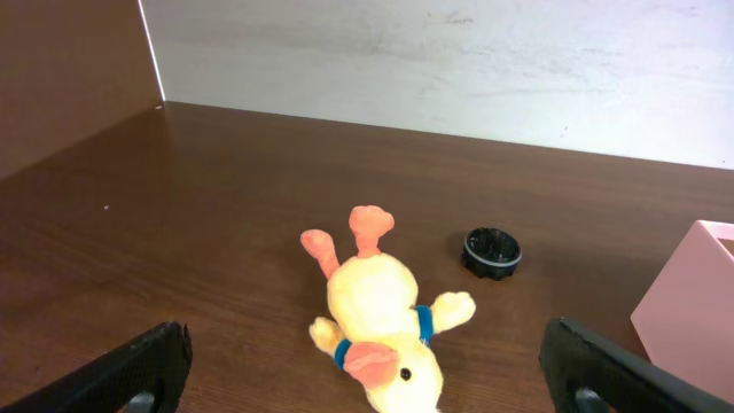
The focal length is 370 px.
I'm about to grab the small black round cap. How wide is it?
2.0in
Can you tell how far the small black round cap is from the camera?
13.9in
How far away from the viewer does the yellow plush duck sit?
9.3in
